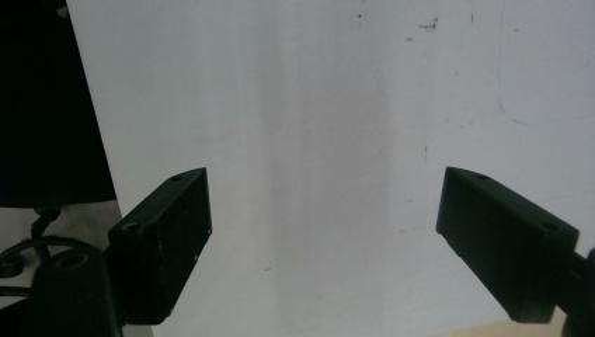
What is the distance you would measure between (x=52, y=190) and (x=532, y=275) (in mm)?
384

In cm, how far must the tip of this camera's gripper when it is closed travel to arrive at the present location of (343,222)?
14.5

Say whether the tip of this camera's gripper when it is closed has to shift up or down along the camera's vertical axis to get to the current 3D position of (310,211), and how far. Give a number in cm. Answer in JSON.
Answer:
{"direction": "down", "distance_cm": 2.8}

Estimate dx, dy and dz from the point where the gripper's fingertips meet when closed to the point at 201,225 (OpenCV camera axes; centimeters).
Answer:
(-3.8, 1.1, -1.8)

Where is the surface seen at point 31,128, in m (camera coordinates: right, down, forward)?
(-0.248, -0.037, 0.282)

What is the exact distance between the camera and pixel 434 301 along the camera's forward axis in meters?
0.283

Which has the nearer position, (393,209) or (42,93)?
(393,209)

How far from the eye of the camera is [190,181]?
8.8 centimetres

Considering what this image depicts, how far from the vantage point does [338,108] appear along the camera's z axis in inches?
8.93

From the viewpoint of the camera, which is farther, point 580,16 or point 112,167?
point 580,16

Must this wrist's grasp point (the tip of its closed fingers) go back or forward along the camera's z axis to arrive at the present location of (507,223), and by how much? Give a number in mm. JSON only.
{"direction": "back", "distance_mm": 40}

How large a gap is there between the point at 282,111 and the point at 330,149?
46 millimetres

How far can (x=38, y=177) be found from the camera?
299 millimetres

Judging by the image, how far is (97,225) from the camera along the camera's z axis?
819mm

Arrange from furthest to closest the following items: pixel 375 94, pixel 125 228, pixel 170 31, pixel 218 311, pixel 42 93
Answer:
pixel 42 93, pixel 218 311, pixel 375 94, pixel 170 31, pixel 125 228

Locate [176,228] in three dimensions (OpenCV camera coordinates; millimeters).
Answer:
(-31, 15, 78)

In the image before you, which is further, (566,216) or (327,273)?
(566,216)

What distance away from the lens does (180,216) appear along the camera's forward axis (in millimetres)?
80

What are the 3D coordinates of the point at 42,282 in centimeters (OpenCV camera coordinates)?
(-4.8, 2.2, 5.7)

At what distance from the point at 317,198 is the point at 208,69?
0.124m

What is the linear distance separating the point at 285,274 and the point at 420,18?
0.222 meters

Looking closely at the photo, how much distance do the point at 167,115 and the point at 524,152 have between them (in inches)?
11.46

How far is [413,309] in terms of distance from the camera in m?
0.282

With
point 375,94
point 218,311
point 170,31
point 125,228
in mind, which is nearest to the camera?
point 125,228

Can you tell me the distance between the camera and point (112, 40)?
0.636 ft

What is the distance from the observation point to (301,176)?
0.769 ft
